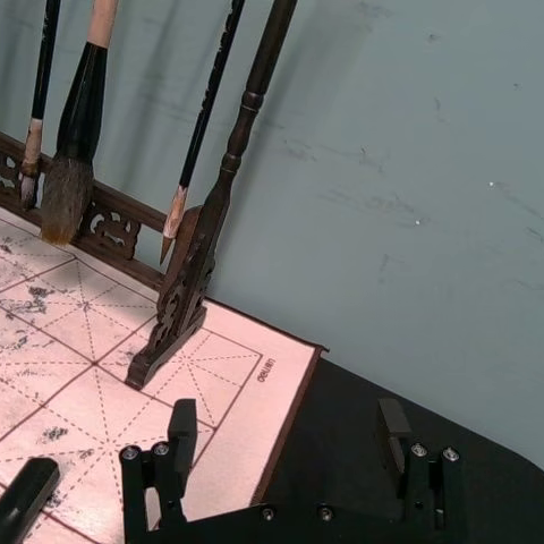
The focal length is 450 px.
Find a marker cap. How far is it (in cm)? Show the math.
Location: (17, 504)
Edges: (1, 495), (35, 520)
Apparent span = sqrt((35 - 1)^2 + (520 - 495)^2) = 42 px
True span ≈ 1.9 cm
Distance from the camera = focal length * true span / apparent span = 450 * 1.9 / 42 = 20.4 cm
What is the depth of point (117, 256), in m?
0.336
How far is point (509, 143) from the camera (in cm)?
33.4
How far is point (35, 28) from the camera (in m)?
0.405
